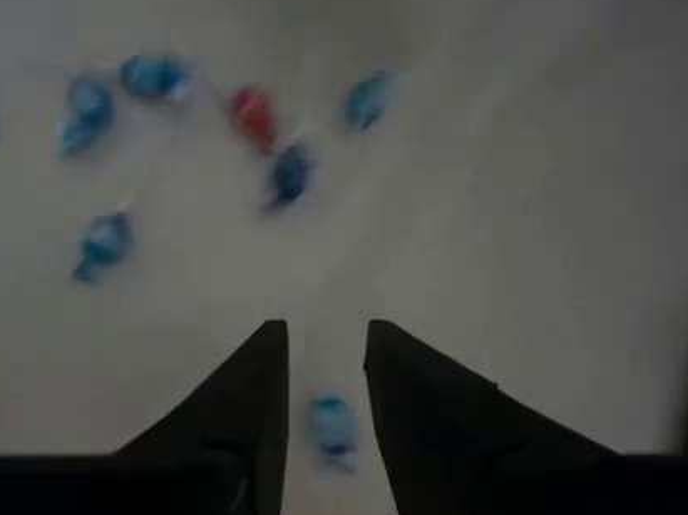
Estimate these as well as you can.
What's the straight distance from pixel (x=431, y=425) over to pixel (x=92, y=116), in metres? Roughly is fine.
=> 0.25m
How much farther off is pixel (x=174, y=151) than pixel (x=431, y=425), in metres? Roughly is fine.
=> 0.21m
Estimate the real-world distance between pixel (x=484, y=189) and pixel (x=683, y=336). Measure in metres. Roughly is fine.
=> 0.16m
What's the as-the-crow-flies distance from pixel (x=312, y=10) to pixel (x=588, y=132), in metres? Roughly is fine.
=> 0.19m
